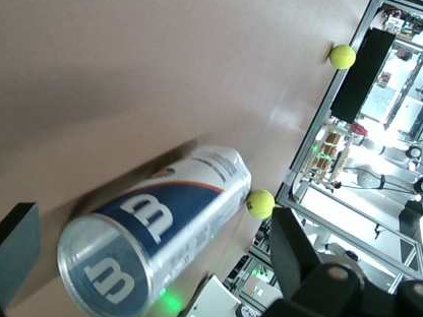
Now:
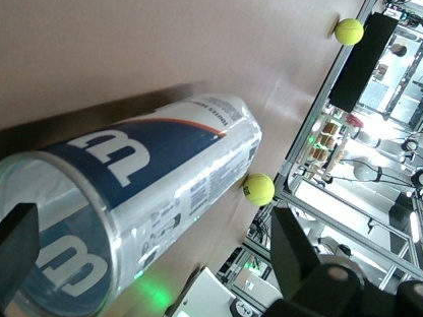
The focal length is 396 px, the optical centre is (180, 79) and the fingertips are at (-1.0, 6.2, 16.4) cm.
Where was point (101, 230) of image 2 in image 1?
[140, 262]
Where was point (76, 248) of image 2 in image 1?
[113, 267]
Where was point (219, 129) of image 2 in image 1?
[219, 186]
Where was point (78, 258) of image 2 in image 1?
[115, 275]
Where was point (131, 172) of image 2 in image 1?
[162, 231]
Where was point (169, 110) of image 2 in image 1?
[182, 169]
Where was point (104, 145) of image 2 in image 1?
[144, 210]
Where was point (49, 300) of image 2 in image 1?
[99, 305]
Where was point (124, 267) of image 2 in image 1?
[155, 287]
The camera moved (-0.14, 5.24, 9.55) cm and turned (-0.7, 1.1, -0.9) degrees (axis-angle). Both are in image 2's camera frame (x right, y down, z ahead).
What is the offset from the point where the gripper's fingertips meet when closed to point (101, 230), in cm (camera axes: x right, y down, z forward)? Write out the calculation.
Match in image 1: (140, 262)
Lens distortion: small
With the camera's turn undone = (140, 262) rotated by (0.7, -1.1, 0.9) degrees = (130, 256)
Parallax in x = 130 - 101 = 29 px
Pixels from centre = 130 - 180 = -50 px
Depth = (focal length × move right - pixels from centre × move ahead) / parallax = (396 × (-0.14) - (-50) × 9.55) / 29 = (-55.44 - (-477.5)) / 29 = 422.06 / 29 = 14.6 cm
Right of the camera = (x - centre x) × depth / focal length = (101 - 180) × 14.6 / 396 = -2.9 cm
Down from the camera = (y - centre y) × depth / focal length = (230 - 79) × 14.6 / 396 = 5.6 cm
From the fingertips = (right, down, depth) - fingertips = (-2.9, 5.6, 14.6) - (-1.0, 6.2, 16.4) = (-1.9, -0.6, -1.8) cm
Between the fingers? yes
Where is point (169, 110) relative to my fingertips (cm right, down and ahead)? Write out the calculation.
Match in image 1: (182, 169)
Lens distortion: small
With the camera's turn undone = (182, 169) rotated by (0.7, -1.1, 0.9) degrees = (173, 164)
Parallax in y = 164 - 110 = 54 px
Pixels from centre = 164 - 79 = 85 px
Depth = (focal length × move down - pixels from centre × move ahead) / parallax = (396 × 5.24 - 85 × 9.55) / 54 = (2075.04 - 811.75) / 54 = 1263.29 / 54 = 23.4 cm
Right of the camera = (x - centre x) × depth / focal length = (169 - 180) × 23.4 / 396 = -0.6 cm
Down from the camera = (y - centre y) × depth / focal length = (110 - 79) × 23.4 / 396 = 1.8 cm
From the fingertips = (right, down, depth) - fingertips = (-0.6, 1.8, 23.4) - (-1.0, 6.2, 16.4) = (0.4, -4.4, 7.0) cm
Between the fingers? no
